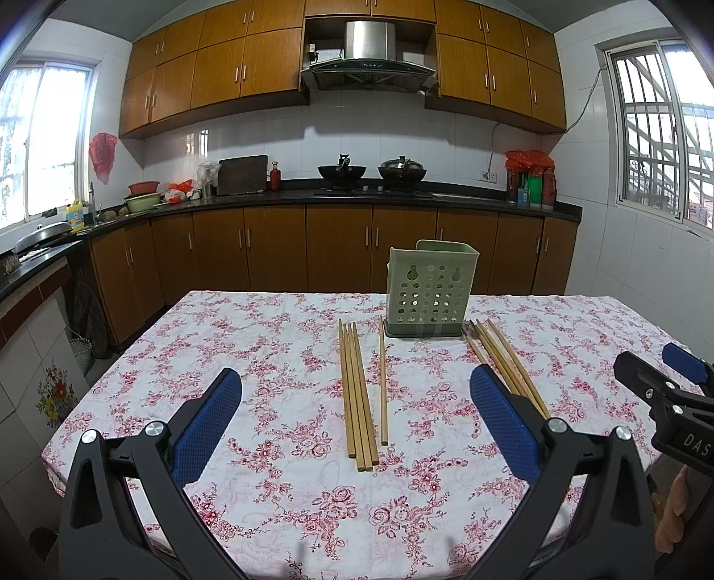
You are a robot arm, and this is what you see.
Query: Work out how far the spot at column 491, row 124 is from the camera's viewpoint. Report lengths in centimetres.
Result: 176.2 centimetres
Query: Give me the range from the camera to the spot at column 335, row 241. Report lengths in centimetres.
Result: 156.3 centimetres
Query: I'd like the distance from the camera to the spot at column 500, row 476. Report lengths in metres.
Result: 0.192 metres
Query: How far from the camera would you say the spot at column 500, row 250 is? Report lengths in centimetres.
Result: 159.4 centimetres
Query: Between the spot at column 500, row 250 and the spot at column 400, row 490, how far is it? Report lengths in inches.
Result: 67.6 inches
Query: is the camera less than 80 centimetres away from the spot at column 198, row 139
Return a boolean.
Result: false
